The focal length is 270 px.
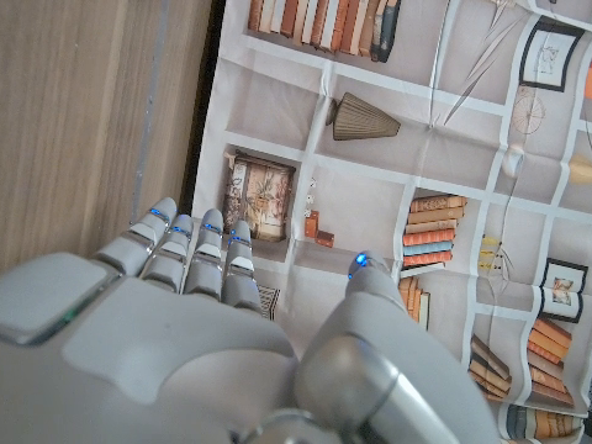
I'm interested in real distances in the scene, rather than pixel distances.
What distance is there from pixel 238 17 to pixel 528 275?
70.0 centimetres

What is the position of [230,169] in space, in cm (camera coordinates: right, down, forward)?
(-11.7, -8.5, 46.6)

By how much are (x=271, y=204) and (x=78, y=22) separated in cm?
37.9

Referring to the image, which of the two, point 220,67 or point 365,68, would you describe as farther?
point 365,68

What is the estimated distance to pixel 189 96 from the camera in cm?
39.5

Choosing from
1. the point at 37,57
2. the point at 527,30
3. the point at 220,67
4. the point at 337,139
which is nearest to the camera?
the point at 37,57

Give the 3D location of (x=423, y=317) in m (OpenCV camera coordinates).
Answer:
(0.231, 0.165, 0.547)

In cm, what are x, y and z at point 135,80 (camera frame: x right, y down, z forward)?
(-12.4, -10.1, 19.6)

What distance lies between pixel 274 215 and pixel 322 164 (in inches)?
4.81

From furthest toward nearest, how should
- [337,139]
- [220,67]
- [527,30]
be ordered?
[527,30]
[337,139]
[220,67]

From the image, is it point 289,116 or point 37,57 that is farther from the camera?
point 289,116

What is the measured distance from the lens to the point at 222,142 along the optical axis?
0.459m

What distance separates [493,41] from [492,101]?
0.099m

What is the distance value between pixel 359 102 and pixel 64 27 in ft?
1.517

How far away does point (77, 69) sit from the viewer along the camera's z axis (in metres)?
0.126

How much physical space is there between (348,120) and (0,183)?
488 mm

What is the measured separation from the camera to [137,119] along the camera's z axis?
0.215 meters

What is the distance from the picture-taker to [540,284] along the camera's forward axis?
61.7 centimetres

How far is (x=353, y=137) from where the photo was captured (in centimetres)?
51.7

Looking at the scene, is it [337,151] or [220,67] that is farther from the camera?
[337,151]

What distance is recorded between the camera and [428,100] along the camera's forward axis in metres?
0.543

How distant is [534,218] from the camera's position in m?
0.611

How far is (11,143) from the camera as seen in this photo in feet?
0.304
